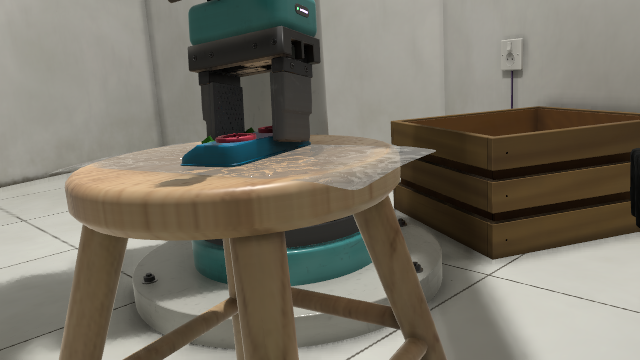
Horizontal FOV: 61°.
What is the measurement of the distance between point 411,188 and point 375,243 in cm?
84.6

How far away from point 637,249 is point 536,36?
690mm

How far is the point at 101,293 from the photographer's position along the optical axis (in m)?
0.415

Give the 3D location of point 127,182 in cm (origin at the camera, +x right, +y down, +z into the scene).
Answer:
(-12.6, 0.2, 35.3)

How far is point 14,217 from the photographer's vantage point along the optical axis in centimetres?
155.8

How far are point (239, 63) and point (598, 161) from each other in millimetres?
865

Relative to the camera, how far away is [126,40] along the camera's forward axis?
248.8 cm

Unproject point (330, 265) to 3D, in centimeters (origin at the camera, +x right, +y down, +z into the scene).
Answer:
(1.6, 13.0, 82.2)

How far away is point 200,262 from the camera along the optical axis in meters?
0.878

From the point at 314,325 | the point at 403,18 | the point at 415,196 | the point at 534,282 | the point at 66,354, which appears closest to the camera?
the point at 66,354

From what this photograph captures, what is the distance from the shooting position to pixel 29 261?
1155 mm

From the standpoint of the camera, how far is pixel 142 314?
2.733 feet

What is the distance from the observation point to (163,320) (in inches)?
30.61

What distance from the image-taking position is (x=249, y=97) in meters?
0.843

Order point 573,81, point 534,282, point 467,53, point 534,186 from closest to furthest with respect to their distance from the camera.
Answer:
1. point 534,282
2. point 534,186
3. point 573,81
4. point 467,53

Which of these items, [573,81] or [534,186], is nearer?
[534,186]

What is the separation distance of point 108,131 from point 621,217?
6.851 ft

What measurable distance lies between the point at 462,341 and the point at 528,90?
3.284ft

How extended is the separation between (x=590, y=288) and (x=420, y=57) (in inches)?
48.21

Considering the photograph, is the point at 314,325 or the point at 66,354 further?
the point at 314,325

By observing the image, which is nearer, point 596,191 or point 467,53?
point 596,191

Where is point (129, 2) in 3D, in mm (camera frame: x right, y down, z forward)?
(-880, -820, 2491)

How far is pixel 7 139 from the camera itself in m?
2.057
